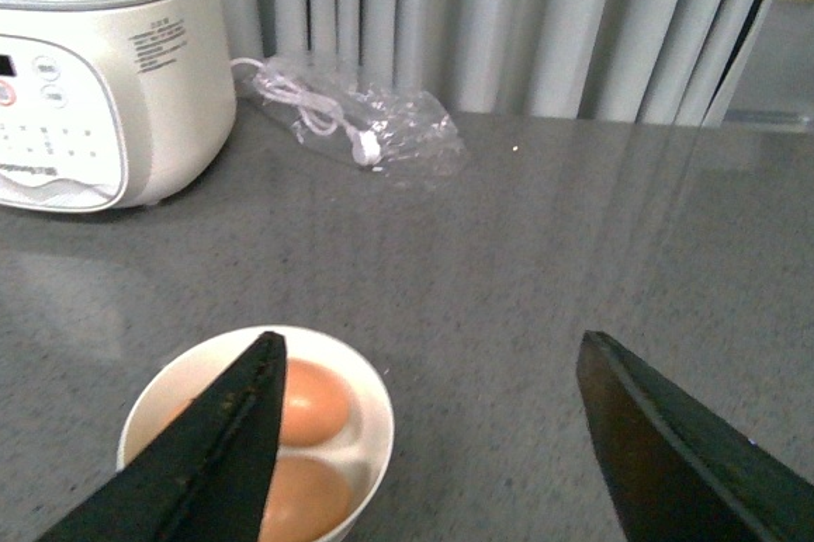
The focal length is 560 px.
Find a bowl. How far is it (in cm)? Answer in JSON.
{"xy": [359, 452], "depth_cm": 27.2}
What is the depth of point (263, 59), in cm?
63.7
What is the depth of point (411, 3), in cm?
59.5
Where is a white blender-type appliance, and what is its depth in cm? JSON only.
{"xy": [82, 96], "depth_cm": 36.6}
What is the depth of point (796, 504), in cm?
6.1
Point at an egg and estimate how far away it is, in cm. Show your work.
Position in the image: (315, 398)
Opposite edges: (312, 445), (320, 367)
Apparent span = √((320 − 312)² + (445 − 367)²) = 78 px
Real span ≈ 3.7 cm
Distance = focal length × real span / apparent span = 560 × 3.7 / 78 = 26.6 cm
